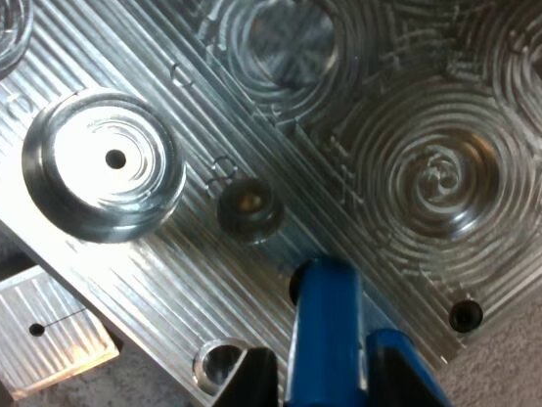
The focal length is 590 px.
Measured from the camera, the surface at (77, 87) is 6in away.
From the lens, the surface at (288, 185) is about 6in away.
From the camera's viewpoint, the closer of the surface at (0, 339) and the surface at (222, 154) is the surface at (222, 154).
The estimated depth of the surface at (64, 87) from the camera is 6in.
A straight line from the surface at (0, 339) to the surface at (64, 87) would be 4in long.
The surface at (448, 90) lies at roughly 6in from the camera.
